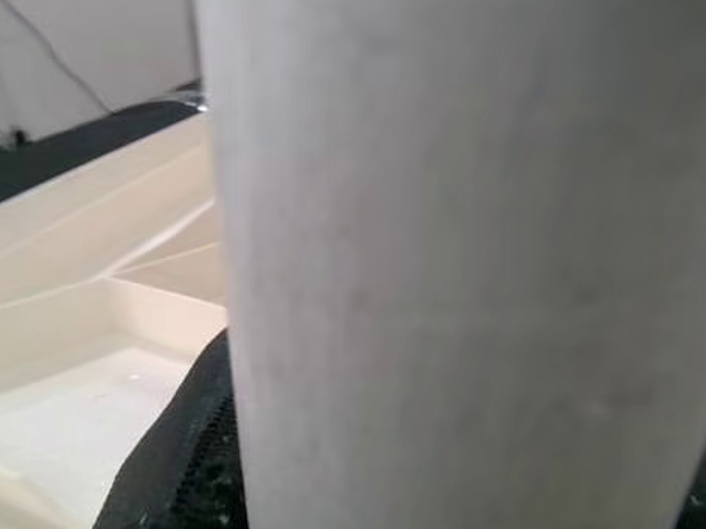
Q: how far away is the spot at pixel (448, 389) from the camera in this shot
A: 5.6 centimetres.
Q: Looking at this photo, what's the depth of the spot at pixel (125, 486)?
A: 6.2 centimetres.
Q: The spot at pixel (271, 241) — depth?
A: 5.6 centimetres.
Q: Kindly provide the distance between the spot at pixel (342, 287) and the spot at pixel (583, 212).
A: 2.1 centimetres.
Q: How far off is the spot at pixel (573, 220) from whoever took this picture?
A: 4.9 centimetres.
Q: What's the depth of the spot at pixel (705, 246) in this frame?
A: 5.0 centimetres.
